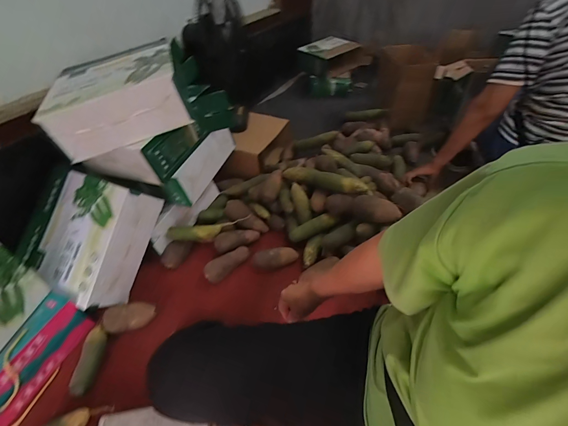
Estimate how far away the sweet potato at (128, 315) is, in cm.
85.0
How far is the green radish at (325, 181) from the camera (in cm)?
104.4
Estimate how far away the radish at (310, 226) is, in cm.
102.0
